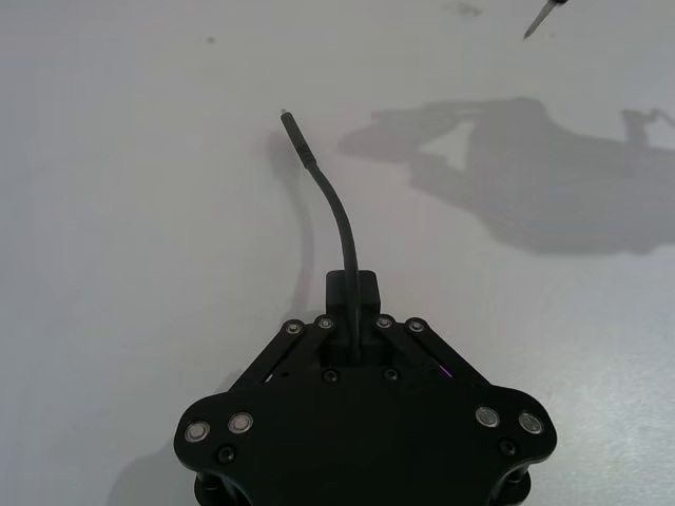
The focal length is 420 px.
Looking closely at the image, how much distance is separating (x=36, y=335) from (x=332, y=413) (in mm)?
143

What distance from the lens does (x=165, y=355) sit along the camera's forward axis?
0.575 feet

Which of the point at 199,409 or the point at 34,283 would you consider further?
the point at 34,283

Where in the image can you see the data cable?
[340, 216]

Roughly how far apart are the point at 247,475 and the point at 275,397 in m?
0.02

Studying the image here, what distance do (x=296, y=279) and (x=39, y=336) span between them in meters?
0.11

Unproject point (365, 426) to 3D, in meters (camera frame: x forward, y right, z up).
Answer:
(0.113, 0.008, -0.047)

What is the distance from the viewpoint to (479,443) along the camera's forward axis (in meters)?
0.10

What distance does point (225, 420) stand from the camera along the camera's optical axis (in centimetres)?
11.2

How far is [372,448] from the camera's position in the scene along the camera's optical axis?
108 millimetres

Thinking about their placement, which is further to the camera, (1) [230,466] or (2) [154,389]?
(2) [154,389]

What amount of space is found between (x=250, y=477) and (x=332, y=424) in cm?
2.5

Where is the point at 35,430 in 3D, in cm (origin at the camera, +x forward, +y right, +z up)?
(15.7, -11.5, -6.7)

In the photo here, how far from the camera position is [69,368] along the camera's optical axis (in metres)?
0.17

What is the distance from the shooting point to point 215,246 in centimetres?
20.2

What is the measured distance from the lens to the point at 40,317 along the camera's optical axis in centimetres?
18.2

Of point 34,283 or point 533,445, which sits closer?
point 533,445

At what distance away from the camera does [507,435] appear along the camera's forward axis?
0.11 metres
